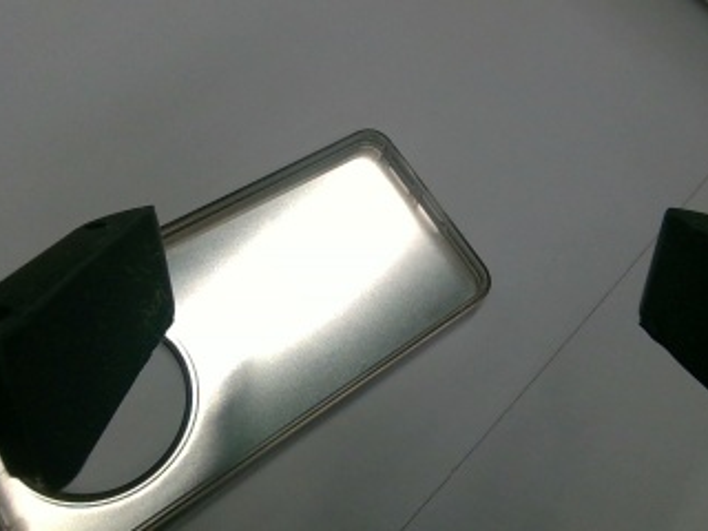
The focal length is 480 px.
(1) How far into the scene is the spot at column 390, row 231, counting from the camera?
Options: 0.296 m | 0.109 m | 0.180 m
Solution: 0.180 m
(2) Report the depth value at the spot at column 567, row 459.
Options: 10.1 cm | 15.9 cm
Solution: 15.9 cm
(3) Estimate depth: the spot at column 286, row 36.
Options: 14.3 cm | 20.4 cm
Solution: 20.4 cm
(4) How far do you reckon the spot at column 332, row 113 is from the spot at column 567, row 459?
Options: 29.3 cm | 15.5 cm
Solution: 15.5 cm
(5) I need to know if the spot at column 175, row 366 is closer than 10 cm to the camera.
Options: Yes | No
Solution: No
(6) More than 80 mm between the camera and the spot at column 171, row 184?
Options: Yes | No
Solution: Yes
